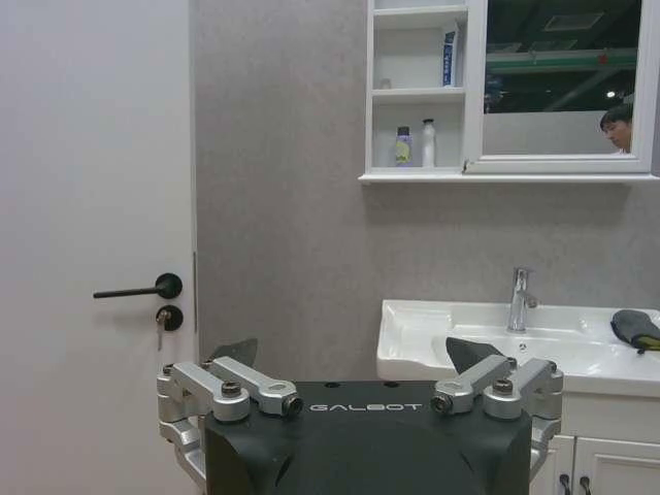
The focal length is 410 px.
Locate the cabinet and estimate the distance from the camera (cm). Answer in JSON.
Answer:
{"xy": [473, 83], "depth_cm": 109.5}

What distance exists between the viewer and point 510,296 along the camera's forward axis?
1234 mm

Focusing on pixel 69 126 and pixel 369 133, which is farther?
pixel 369 133

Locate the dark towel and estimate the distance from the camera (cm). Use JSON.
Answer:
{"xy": [636, 326], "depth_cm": 107.2}

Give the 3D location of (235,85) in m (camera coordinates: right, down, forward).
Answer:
(-0.317, -0.549, 1.312)

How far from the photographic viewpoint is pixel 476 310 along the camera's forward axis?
1.233m

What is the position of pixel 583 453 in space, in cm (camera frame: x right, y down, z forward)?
(50.4, 40.3, 80.4)

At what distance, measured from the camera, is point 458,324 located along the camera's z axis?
4.042 ft

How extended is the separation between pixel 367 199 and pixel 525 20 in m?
0.646

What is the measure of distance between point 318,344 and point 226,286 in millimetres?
370

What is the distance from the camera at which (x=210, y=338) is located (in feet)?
4.603

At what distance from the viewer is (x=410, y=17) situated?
1.137 meters

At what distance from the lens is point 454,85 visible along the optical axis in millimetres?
1177

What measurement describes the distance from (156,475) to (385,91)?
110.9 cm

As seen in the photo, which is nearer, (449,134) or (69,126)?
(69,126)

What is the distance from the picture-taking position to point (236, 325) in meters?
1.386

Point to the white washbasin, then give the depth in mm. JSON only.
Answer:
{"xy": [413, 331], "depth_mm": 1175}

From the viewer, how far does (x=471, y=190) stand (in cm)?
119.7

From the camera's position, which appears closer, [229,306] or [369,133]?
[369,133]

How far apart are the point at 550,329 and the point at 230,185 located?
43.28 inches
